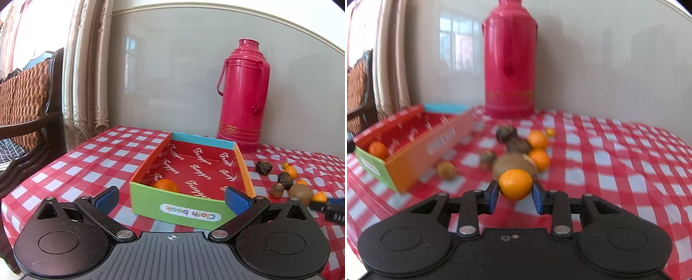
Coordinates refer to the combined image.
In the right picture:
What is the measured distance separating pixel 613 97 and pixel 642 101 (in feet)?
0.40

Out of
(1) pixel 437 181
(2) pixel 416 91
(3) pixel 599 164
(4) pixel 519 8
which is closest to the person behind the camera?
(1) pixel 437 181

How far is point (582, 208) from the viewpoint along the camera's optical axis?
0.280ft

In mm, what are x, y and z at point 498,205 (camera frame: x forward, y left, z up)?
(183, 21, -70)

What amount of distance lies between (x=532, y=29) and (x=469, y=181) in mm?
391

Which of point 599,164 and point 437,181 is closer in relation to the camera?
point 437,181

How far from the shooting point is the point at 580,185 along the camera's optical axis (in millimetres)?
209

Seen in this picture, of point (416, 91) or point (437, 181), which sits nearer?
point (437, 181)

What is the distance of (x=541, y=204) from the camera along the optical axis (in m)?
0.09

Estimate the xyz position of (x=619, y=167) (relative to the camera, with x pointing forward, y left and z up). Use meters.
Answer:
(0.235, -0.181, -0.037)

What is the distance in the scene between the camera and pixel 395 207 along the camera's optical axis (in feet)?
0.52

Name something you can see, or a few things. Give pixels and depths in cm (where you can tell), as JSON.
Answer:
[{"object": "yellowish fruit", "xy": [445, 170], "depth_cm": 20.8}, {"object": "brown kiwi", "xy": [513, 164]}, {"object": "red-checked tablecloth", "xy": [617, 172], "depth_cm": 22.8}, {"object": "small orange", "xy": [516, 184], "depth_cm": 12.3}, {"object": "colourful cardboard box", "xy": [418, 150], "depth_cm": 20.6}]

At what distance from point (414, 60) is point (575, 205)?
84.6 cm

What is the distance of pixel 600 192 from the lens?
0.20m

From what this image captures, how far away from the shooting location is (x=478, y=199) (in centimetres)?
9.5

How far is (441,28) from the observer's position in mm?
482

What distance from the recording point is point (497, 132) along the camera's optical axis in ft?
1.06

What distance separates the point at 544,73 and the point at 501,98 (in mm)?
195
